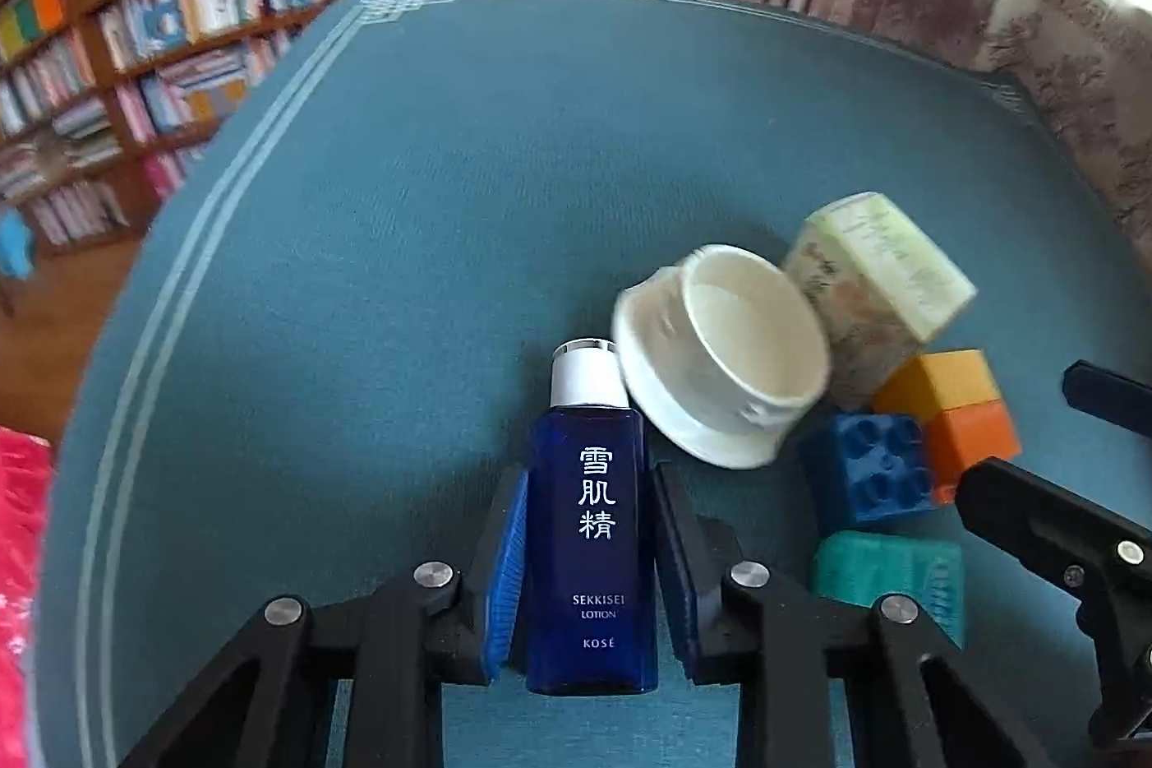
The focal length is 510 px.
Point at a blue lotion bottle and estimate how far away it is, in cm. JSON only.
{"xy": [594, 533], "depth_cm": 10.3}
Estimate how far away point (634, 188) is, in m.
0.197
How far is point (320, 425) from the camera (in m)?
0.131
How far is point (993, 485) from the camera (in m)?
0.084
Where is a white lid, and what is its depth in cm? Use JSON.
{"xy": [585, 376], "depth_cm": 12.2}
